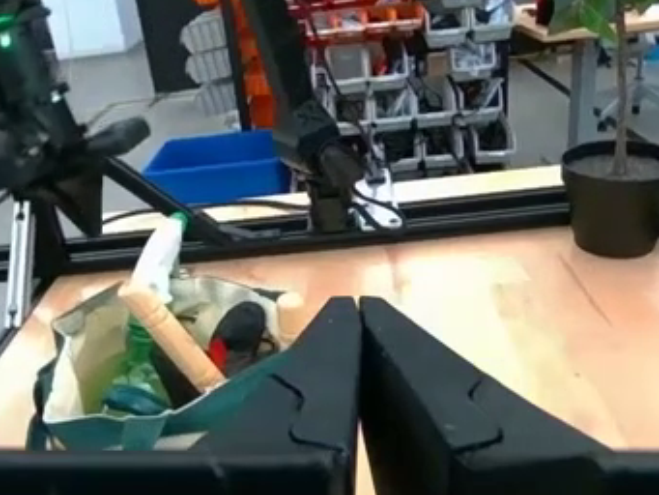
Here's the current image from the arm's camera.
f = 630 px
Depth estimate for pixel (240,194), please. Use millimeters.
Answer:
2402 mm
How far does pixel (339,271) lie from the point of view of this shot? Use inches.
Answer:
28.7 in
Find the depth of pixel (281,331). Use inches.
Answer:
15.3 in
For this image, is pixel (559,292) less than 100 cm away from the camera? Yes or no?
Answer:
yes
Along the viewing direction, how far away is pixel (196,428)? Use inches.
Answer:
13.2 in
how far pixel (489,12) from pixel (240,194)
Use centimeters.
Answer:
113.3 cm
